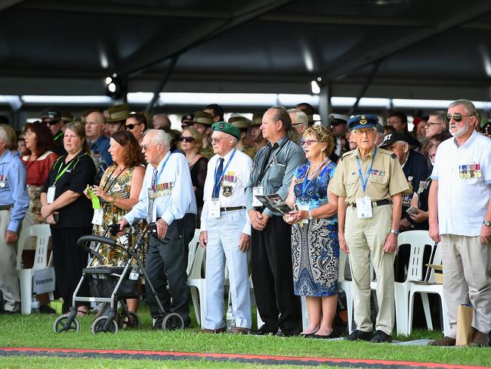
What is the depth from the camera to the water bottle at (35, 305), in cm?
2067.2
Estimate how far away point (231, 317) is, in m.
16.937
